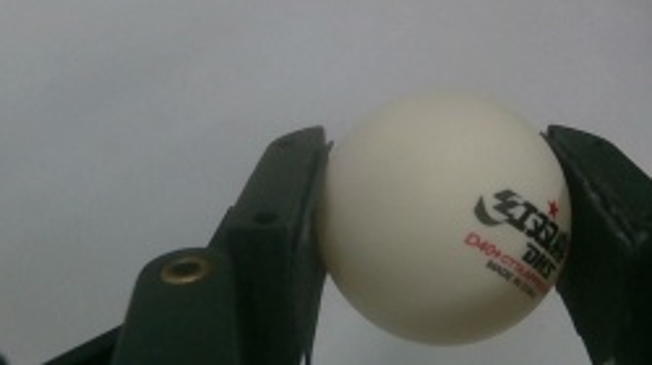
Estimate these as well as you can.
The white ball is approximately 33 millimetres in width.
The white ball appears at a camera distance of 68 millimetres.
